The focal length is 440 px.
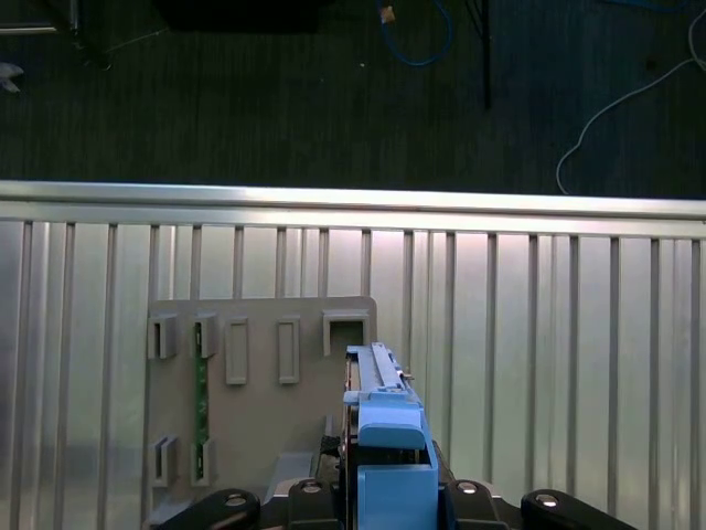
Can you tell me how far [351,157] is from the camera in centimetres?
124.0

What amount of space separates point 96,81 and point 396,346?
1287mm

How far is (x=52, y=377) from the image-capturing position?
401 millimetres

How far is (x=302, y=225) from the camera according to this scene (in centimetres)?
40.8

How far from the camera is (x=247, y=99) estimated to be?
1.240m

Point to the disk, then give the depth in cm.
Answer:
(386,432), 11.2 cm

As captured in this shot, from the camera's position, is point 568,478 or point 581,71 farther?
point 581,71

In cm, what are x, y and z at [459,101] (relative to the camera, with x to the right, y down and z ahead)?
(30.6, -49.0, 125.6)

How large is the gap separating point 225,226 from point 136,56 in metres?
1.128

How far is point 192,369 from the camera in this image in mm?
392

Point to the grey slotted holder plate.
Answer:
(255, 410)

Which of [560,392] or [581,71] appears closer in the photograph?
[560,392]

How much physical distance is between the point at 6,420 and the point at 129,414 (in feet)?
0.372

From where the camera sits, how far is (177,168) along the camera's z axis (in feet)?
4.023

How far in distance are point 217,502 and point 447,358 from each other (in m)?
0.334

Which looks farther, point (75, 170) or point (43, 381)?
point (75, 170)

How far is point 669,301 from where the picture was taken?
41.6 cm

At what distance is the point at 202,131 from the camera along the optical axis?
48.54 inches

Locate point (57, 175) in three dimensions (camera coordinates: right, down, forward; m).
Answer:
(-0.836, -0.270, 1.220)
